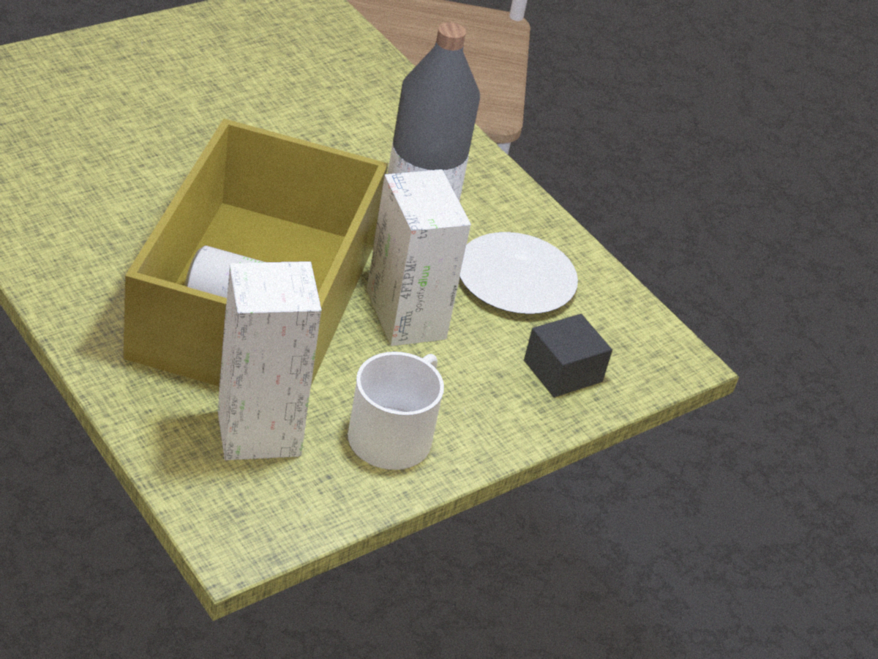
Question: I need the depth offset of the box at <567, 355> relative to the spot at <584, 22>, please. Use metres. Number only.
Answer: -2.33

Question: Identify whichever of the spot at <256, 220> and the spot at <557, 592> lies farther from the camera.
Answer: spot at <557, 592>

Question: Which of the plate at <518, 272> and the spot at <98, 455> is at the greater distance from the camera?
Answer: spot at <98, 455>

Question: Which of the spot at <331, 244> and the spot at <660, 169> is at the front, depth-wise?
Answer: spot at <331, 244>

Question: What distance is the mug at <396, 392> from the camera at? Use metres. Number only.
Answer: 1.70

